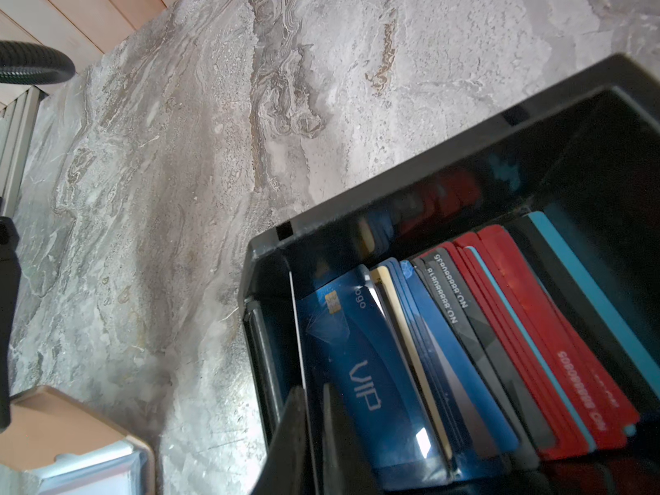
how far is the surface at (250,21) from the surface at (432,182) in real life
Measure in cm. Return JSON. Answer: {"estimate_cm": 31.4}
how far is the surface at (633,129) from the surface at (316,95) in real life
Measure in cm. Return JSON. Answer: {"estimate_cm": 19.8}
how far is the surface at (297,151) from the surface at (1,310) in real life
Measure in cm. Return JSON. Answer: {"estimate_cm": 20.0}
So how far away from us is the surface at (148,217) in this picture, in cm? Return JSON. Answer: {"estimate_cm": 25.4}
